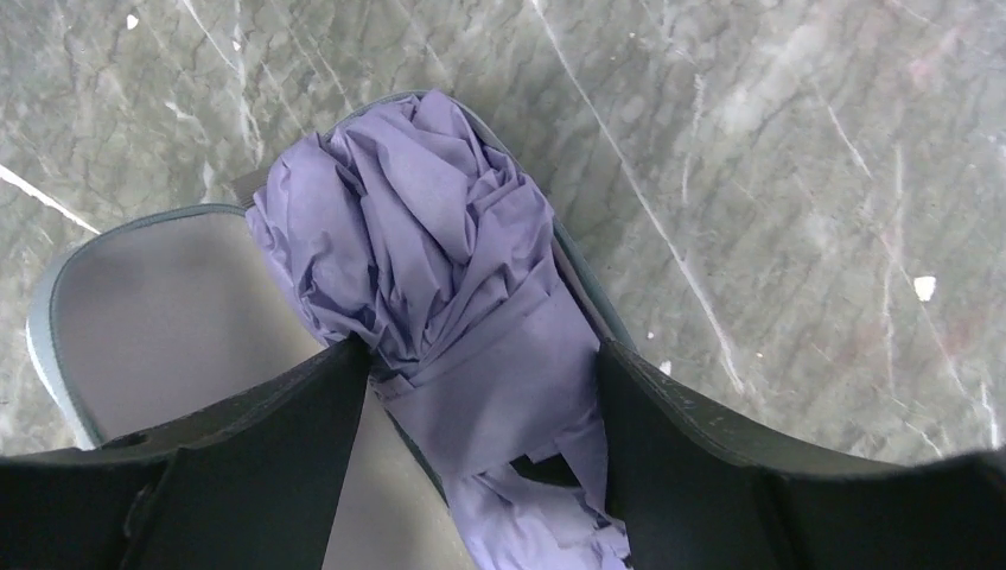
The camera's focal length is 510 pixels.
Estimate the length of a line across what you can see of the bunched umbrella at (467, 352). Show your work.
True span ≈ 6.1 cm
Opposite edges: (385, 411), (564, 284)
Span in the image = √((564 − 385)² + (411 − 284)²) = 219 px
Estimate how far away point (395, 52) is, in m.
0.178
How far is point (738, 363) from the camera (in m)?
0.198
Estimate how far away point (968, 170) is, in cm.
19.1
